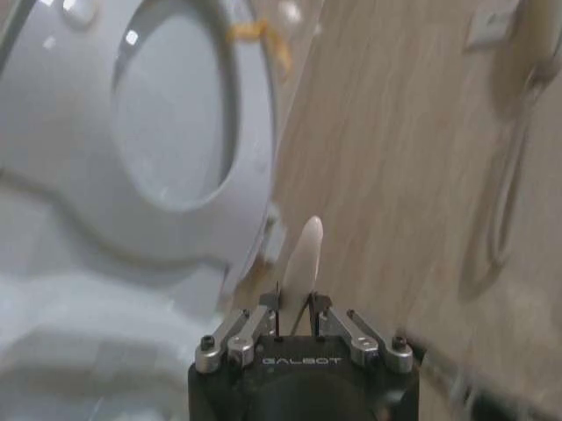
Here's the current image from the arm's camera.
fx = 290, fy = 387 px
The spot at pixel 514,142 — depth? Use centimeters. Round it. 55 centimeters.
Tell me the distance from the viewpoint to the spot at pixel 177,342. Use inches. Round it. 17 inches.
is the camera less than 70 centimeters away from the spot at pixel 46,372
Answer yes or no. Yes.
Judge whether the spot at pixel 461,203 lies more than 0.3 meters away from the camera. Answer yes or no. Yes.
